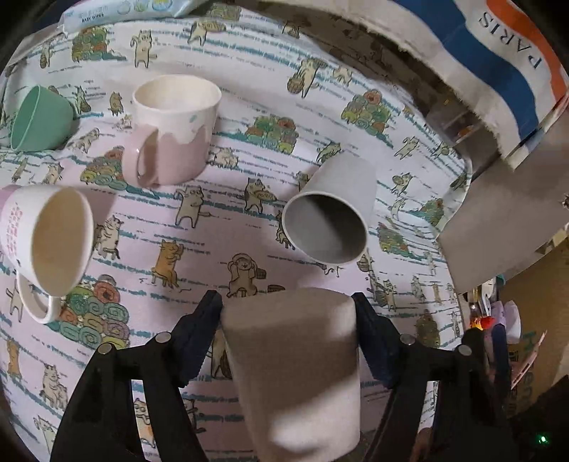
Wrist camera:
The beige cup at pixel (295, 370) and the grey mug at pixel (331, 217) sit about 208 mm from each other.
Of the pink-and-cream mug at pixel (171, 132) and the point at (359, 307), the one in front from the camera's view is the point at (359, 307).
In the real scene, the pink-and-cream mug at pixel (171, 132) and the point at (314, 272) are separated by 187 mm, point to point.
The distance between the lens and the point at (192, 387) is 125 mm.
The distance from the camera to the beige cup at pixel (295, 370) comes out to 77 mm.
